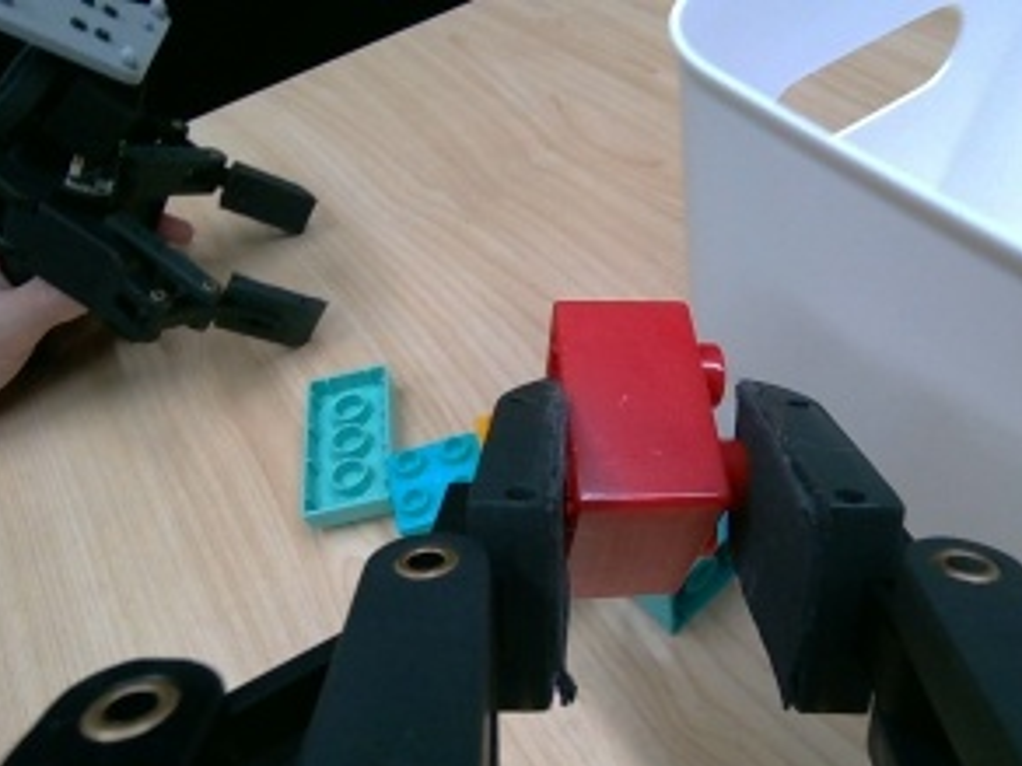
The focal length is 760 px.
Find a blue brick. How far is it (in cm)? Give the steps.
Location: (348, 438)
Edges: (306, 447), (390, 447)
Size in the image = 390 - 306 = 84 px
Physical size ~ 3.1 cm
Distance from the camera = focal length * physical size / size in the image = 760 * 3.1 / 84 = 28.0 cm
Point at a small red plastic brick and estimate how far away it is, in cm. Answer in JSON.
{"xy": [621, 494], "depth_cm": 9.4}
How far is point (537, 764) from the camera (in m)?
0.210
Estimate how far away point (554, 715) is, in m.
0.218
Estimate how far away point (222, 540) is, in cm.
27.1
